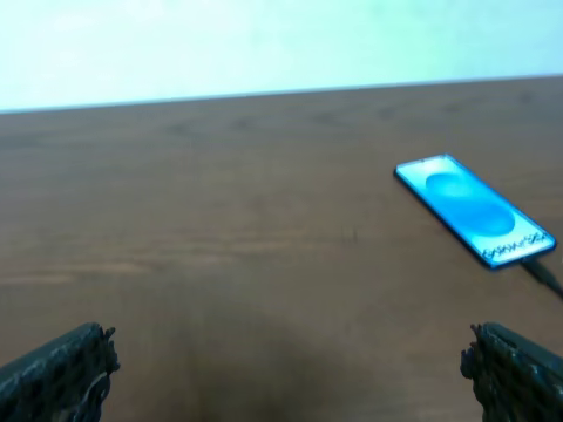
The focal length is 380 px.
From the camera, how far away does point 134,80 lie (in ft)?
1.829

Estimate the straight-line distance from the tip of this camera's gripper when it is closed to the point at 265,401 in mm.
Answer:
160

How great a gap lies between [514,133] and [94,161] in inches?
21.10

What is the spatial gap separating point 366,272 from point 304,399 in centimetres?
11.7

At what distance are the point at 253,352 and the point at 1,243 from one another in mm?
256

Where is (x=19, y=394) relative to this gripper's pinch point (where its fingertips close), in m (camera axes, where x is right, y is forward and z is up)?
(-0.044, -0.032, 0.004)

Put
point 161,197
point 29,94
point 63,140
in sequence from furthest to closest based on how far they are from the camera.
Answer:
point 29,94 → point 63,140 → point 161,197

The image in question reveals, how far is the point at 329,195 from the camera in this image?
394 millimetres

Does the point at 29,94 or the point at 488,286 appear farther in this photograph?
the point at 29,94

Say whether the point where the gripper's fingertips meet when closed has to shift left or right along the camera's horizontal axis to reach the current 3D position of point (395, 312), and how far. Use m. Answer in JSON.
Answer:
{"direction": "right", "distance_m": 0.085}

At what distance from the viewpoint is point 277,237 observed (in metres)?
0.347

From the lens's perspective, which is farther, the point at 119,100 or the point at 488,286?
the point at 119,100

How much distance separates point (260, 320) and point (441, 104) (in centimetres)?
45.5

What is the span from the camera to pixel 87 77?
0.545 meters

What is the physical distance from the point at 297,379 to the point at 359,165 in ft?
0.868

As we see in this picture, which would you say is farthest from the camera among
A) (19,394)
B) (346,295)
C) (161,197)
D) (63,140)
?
(63,140)

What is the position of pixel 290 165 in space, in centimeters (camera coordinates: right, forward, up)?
(1.0, 43.9, 5.2)

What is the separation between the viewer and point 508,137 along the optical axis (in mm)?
490

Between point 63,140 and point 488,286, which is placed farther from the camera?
point 63,140

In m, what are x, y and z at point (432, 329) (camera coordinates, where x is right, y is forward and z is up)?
(0.108, 0.270, -0.085)

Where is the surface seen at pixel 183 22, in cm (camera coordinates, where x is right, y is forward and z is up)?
(-13.4, 52.2, 25.8)

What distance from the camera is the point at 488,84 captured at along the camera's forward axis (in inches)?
24.82

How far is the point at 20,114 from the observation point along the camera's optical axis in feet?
1.805

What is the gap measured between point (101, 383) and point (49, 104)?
59.0cm

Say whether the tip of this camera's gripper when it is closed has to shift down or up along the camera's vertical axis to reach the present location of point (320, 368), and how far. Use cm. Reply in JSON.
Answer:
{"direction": "down", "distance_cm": 6.9}

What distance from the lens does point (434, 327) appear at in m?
0.271

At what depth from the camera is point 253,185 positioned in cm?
40.8
